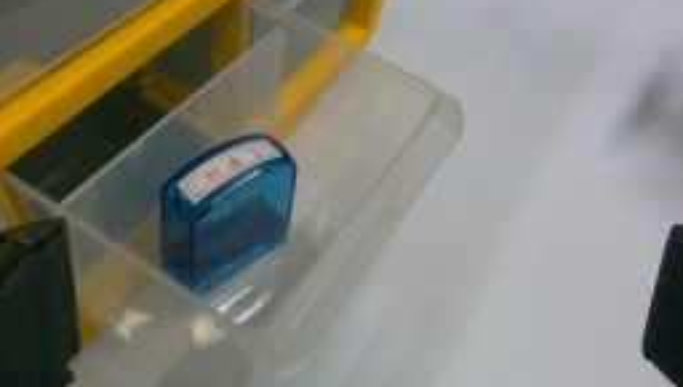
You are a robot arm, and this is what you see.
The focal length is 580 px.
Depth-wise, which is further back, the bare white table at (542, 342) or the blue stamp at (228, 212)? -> bare white table
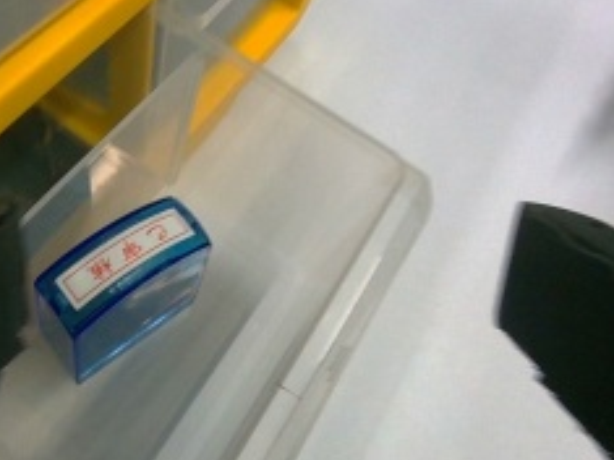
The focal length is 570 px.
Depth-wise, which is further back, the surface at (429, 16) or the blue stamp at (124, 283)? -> surface at (429, 16)
